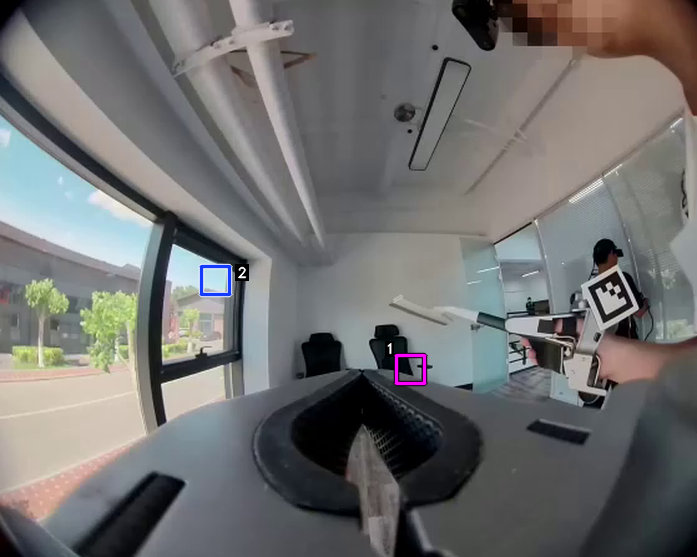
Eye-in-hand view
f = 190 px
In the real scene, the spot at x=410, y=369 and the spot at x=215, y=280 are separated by 8 feet, point to point.
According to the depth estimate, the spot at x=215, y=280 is 5 feet from the camera.
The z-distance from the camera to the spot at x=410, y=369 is 7 feet.
